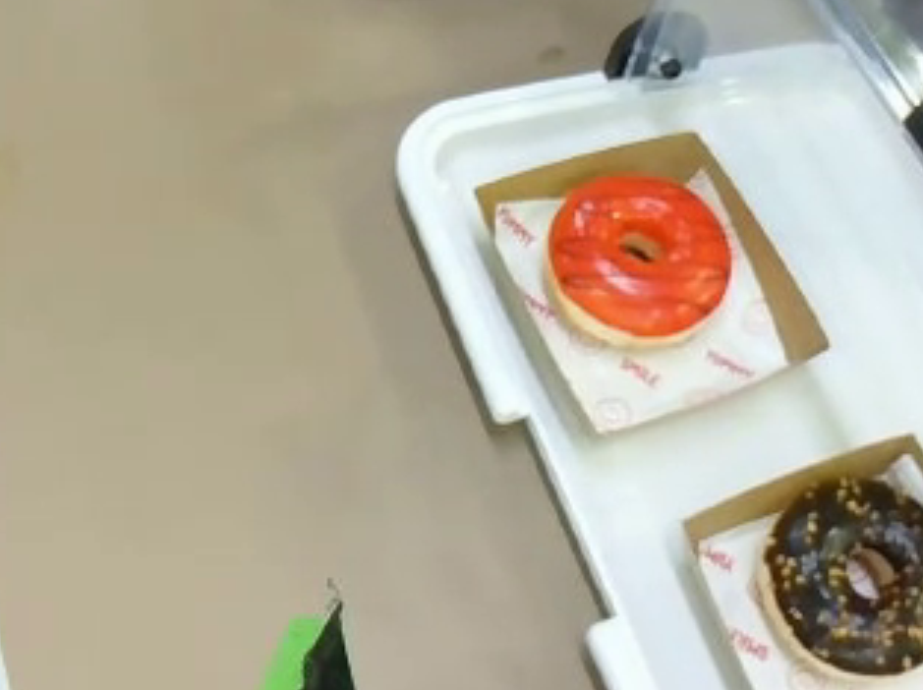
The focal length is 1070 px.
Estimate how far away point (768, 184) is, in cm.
58.5
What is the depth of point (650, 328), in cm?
49.4
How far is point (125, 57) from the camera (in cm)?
54.9
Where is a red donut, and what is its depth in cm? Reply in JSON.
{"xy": [635, 246], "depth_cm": 51.0}
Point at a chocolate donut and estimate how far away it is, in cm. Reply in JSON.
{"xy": [859, 576], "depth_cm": 44.8}
